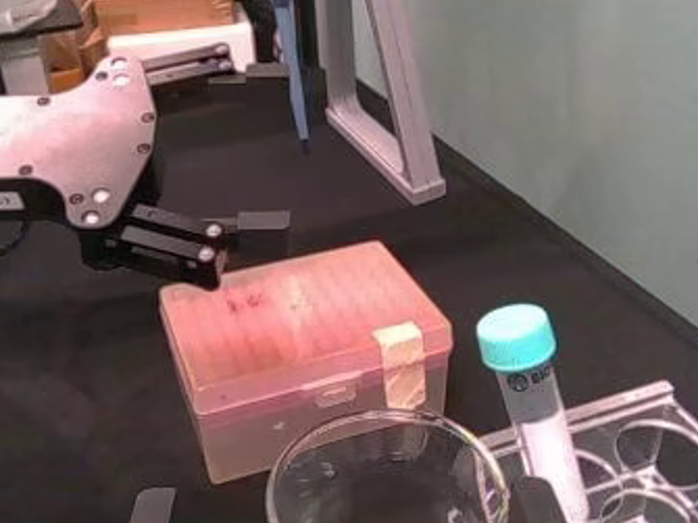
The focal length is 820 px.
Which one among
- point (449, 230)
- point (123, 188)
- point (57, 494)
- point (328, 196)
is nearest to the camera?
point (123, 188)

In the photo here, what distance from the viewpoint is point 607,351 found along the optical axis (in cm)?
42.8

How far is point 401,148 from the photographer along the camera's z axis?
1.821ft

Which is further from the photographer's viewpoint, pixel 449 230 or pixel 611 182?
pixel 611 182

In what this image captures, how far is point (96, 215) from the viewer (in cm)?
27.6

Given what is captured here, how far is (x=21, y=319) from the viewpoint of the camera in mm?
453

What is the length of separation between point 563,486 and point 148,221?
15.9 centimetres

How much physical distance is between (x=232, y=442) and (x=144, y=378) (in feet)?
0.29

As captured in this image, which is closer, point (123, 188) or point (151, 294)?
point (123, 188)

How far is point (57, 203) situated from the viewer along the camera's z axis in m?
0.29

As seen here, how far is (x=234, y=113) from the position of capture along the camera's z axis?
705mm

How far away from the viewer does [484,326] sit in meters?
0.25

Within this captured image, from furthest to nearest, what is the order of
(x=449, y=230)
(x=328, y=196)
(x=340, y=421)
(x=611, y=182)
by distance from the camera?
(x=611, y=182)
(x=328, y=196)
(x=449, y=230)
(x=340, y=421)

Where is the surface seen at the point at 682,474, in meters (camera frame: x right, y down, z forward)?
(0.119, 0.076, 0.303)

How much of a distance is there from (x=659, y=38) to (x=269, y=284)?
68.1 cm

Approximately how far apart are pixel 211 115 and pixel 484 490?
1.904 feet

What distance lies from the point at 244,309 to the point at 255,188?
22.8 cm

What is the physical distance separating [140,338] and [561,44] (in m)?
0.79

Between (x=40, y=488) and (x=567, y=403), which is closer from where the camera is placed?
(x=40, y=488)

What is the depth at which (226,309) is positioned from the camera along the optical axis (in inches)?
14.64

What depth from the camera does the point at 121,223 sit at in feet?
0.92

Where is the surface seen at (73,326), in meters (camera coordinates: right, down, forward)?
(-0.152, 0.036, 0.448)

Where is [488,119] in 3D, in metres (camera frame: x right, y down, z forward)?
(0.214, -0.219, 1.268)
